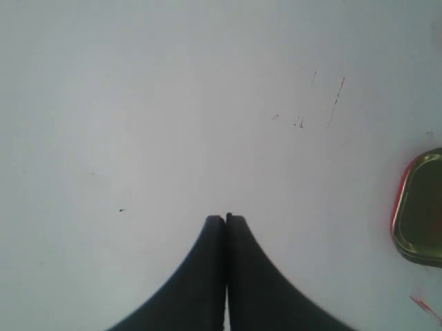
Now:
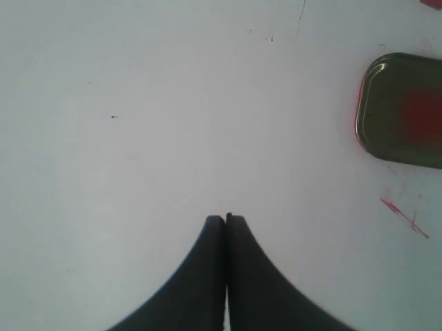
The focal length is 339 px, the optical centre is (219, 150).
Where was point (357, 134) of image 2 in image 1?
[392, 232]
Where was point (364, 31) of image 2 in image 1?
[410, 117]
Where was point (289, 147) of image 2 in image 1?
[315, 244]
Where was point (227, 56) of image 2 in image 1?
[249, 145]
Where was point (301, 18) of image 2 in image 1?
[337, 101]
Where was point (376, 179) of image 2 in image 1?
[408, 278]
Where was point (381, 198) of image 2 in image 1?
[411, 297]
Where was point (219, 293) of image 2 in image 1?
on the gripper
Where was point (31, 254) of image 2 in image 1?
out of view
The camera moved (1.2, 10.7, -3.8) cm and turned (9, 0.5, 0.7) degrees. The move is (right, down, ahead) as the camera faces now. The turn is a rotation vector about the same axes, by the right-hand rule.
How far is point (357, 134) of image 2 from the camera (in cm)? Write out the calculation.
In image 1: (392, 232)
Lens distortion: small
Without the rotation = (392, 232) rotated by (-9, -0.5, -0.7) degrees = (399, 288)
Shift in y = 288 − 134 = 154 px
Pixels from centre = 288 − 150 = 138 px
Depth = (focal length × move down − pixels from centre × move ahead) / shift = (339 × 10.7 − 138 × (-3.8)) / 154 = (3627.3 − (-524.4)) / 154 = 4151.7 / 154 = 27.0 cm
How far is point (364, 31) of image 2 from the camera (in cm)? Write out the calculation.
In image 1: (410, 117)
Lens distortion: small
Without the rotation = (410, 117) rotated by (-9, -0.5, -0.7) degrees = (405, 168)
Shift in y = 168 − 31 = 137 px
Pixels from centre = 168 − 150 = 18 px
Depth = (focal length × move down − pixels from centre × move ahead) / shift = (339 × 10.7 − 18 × (-3.8)) / 137 = (3627.3 − (-68.4)) / 137 = 3695.7 / 137 = 27.0 cm
